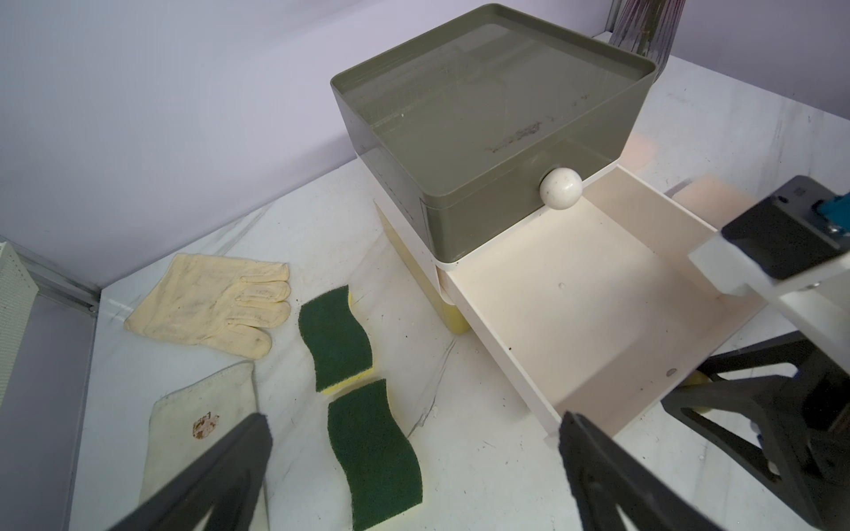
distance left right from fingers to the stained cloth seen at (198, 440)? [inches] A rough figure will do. 10 inches left.
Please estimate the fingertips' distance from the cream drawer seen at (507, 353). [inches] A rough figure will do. About 5 inches.
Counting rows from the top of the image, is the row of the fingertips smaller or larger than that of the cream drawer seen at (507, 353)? Larger.
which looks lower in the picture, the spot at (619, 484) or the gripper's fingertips The spot at (619, 484).
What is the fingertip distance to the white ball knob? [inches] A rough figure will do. About 7 inches.
